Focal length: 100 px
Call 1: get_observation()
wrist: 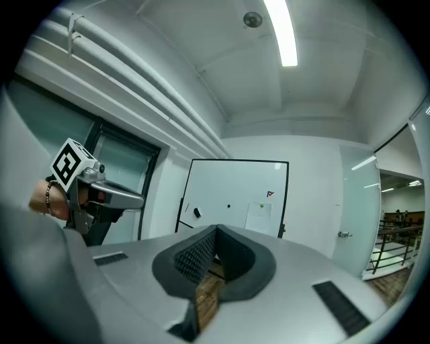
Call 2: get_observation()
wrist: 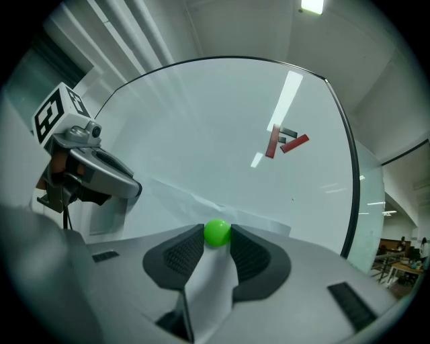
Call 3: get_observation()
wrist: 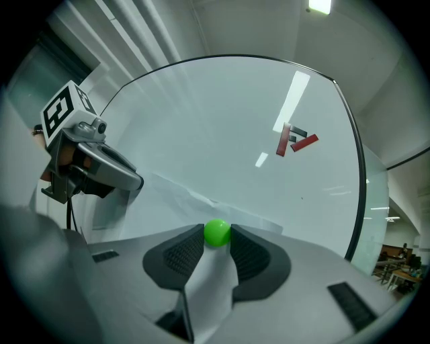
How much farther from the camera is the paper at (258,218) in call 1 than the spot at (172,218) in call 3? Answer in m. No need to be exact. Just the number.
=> 0.7
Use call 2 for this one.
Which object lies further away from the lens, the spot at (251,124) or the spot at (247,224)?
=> spot at (251,124)
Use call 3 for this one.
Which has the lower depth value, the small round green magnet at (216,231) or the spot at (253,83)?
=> small round green magnet at (216,231)
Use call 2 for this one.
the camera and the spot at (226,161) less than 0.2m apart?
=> Yes.
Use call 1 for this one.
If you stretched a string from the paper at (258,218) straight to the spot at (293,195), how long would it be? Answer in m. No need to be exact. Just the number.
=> 0.9
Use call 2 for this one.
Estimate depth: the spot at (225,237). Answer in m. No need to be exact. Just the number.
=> 0.1
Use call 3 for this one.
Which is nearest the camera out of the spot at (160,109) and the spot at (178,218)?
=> spot at (178,218)
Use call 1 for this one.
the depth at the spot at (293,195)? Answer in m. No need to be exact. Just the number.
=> 1.3
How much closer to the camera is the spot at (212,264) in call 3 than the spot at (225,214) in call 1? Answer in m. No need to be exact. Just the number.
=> 0.9
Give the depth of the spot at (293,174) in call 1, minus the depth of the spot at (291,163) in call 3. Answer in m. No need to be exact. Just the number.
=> 1.3
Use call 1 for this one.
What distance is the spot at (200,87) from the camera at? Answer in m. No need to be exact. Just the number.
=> 1.7
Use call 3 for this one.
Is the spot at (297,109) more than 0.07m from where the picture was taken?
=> Yes.
